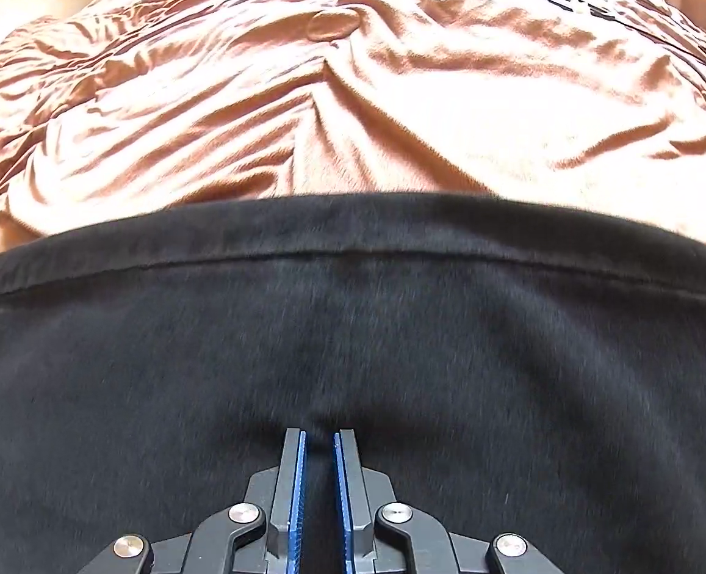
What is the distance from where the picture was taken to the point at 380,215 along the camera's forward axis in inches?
6.53

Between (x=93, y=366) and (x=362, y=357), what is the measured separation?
125mm

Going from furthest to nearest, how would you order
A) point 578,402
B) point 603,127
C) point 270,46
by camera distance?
point 270,46 > point 603,127 > point 578,402

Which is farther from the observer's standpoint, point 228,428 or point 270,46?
point 270,46

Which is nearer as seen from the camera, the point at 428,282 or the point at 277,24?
the point at 428,282

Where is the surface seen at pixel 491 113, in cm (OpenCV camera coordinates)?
(8.4, -10.6, 20.6)

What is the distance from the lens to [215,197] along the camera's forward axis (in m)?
0.202

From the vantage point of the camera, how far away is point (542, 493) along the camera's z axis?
10.4 centimetres

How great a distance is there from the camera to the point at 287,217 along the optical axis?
0.170 meters

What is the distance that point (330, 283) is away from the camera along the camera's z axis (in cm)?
15.7

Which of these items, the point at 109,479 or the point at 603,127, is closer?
the point at 109,479

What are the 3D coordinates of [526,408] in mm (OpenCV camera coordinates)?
(62, 40, 121)

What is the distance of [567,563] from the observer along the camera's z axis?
0.087 metres

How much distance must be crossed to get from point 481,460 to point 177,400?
0.116 metres

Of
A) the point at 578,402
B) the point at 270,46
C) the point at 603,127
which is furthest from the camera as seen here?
the point at 270,46

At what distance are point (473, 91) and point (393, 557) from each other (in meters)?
0.249

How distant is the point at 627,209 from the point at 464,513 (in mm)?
157

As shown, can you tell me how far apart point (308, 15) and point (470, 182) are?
0.266 metres

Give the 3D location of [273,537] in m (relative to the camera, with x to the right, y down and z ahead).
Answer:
(-0.016, 0.053, 0.069)

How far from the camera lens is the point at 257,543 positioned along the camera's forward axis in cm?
6.7

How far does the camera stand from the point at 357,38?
266 mm

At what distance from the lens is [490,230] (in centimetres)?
15.5

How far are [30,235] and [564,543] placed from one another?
1.236ft
